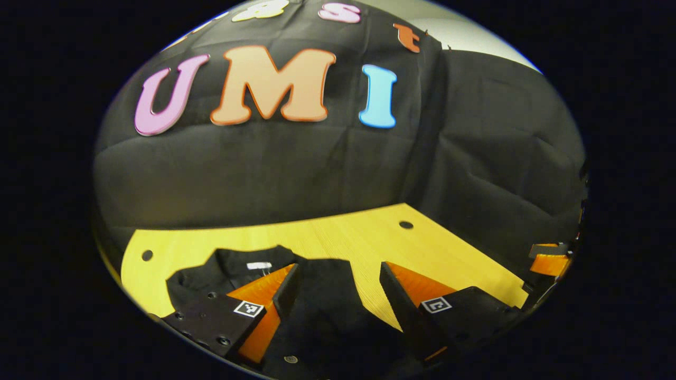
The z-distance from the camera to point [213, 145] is thirty-four centimetres.
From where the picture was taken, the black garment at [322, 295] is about twenty-five centimetres away.
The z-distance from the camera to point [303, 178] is forty-nine centimetres.
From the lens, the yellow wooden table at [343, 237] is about forty-four centimetres away.
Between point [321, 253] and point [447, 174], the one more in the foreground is point [321, 253].
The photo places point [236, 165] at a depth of thirty-nine centimetres.
